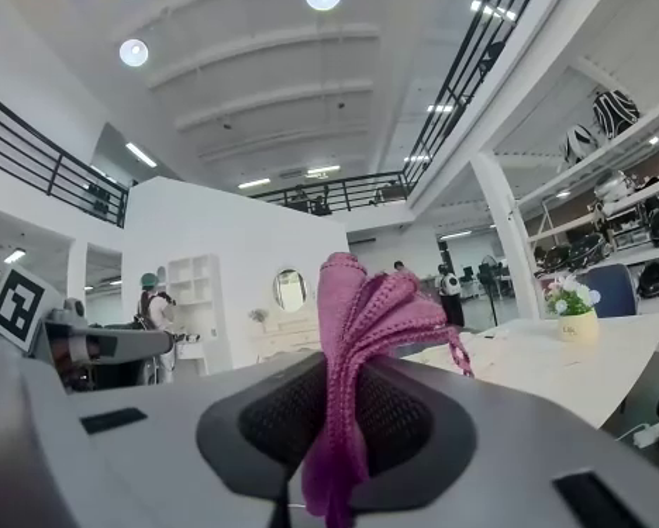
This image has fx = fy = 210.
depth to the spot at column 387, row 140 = 538.3 cm
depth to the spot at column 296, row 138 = 618.5 cm
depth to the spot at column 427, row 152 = 364.5 cm
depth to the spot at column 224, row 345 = 279.3 cm
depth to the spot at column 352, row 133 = 631.6 cm
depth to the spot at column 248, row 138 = 593.9 cm
